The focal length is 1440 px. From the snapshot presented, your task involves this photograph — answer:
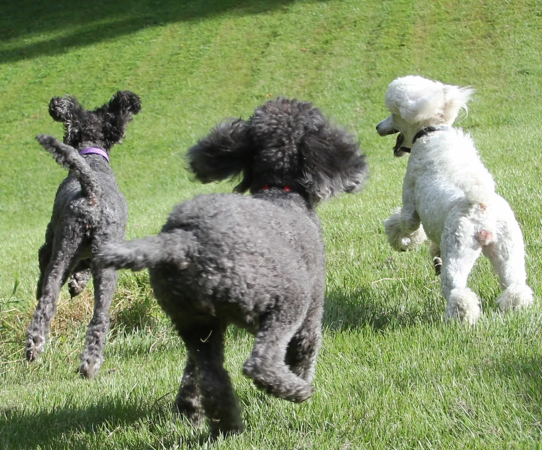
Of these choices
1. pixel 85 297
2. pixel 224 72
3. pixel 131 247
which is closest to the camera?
pixel 131 247

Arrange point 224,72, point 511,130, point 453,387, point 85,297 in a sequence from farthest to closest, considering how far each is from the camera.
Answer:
point 224,72
point 511,130
point 85,297
point 453,387

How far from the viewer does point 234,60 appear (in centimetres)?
3634

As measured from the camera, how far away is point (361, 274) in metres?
12.0

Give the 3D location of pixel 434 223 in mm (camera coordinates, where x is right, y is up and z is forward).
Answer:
(1079, 8, 9480)

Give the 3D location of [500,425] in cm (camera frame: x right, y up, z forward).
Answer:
(100, -87, 625)

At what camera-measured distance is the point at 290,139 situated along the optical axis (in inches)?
306

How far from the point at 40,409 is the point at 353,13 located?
3134 cm

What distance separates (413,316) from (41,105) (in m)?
25.6

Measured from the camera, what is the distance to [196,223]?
20.7 feet

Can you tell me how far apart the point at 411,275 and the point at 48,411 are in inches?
159

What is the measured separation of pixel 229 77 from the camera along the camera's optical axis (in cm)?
3478

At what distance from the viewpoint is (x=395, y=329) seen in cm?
933

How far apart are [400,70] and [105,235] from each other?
22640 millimetres

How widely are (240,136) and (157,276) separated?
1727mm

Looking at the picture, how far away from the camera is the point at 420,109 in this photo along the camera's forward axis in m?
10.3

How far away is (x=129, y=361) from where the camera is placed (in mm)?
10352

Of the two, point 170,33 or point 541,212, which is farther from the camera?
point 170,33

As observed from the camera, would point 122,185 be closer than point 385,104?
No

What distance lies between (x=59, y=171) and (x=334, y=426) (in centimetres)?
2348

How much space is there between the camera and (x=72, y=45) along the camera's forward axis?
40158 millimetres

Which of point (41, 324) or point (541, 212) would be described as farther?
point (541, 212)

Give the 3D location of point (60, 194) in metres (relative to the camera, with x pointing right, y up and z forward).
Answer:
(-1.67, 0.24, 11.34)
